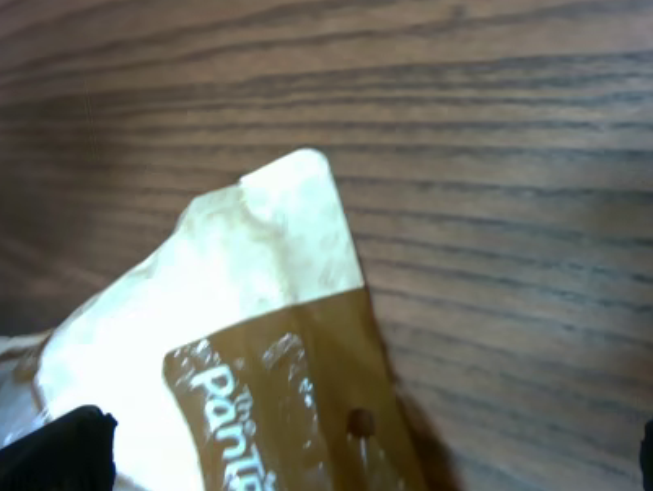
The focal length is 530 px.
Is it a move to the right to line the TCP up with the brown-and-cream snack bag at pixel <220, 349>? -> no
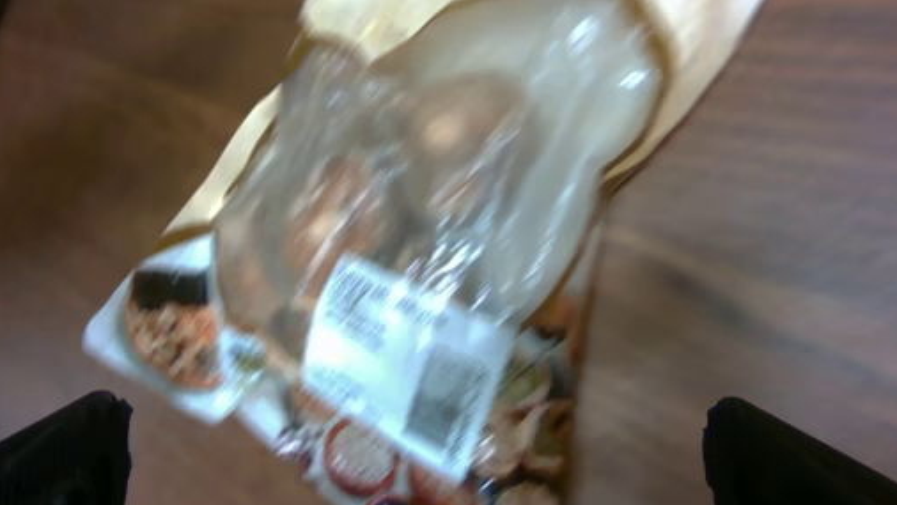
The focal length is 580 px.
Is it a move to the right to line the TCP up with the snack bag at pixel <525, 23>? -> yes
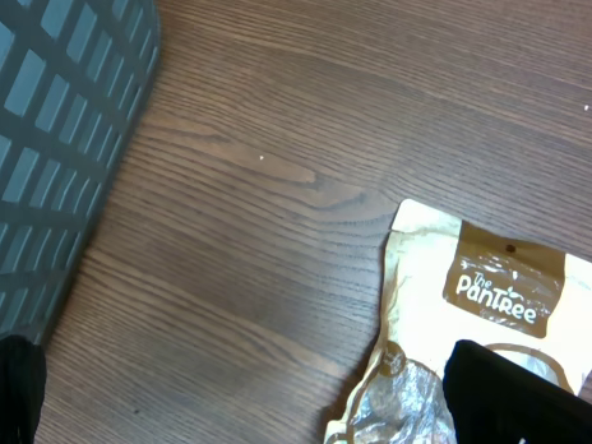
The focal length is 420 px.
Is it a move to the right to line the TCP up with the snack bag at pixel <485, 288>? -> yes
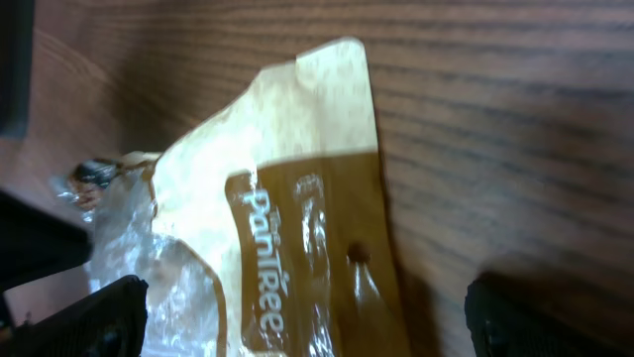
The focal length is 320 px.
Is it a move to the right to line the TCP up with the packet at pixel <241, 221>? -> no
